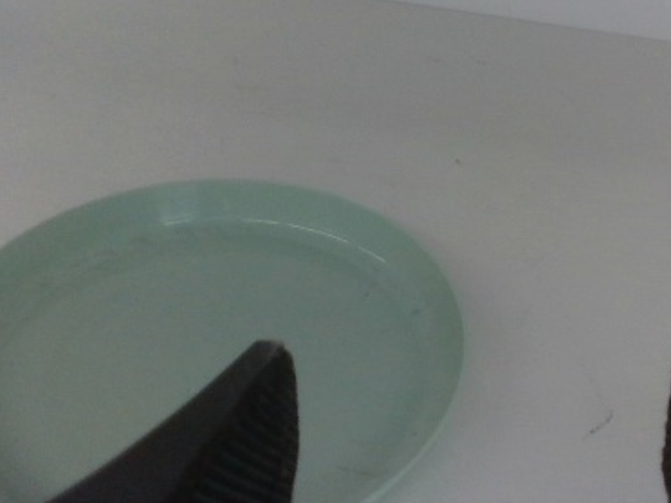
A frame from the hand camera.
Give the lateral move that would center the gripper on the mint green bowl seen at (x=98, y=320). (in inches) Left by 5.6 inches
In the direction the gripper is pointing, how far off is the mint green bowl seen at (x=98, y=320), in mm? Roughly 179 millimetres
